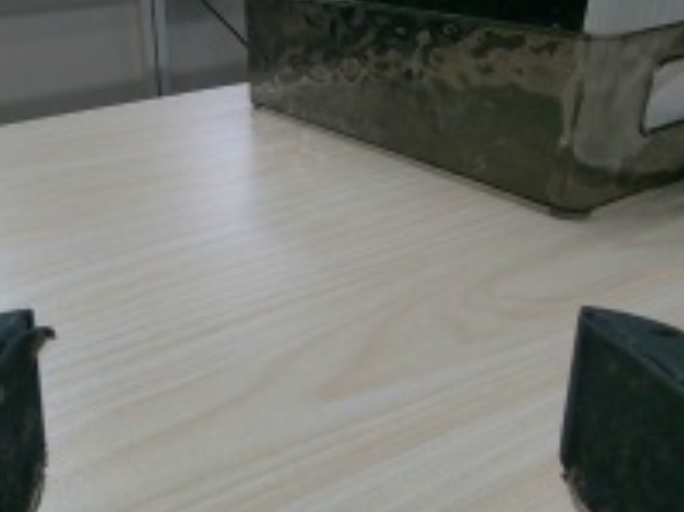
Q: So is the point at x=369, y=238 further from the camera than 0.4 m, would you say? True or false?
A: False.
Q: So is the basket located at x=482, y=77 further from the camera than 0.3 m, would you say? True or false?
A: True.
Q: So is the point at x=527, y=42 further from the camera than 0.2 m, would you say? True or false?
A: True.
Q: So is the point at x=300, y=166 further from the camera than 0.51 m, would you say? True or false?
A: False.
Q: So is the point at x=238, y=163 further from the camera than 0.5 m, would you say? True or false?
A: False.
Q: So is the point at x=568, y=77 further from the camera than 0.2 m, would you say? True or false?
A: True.
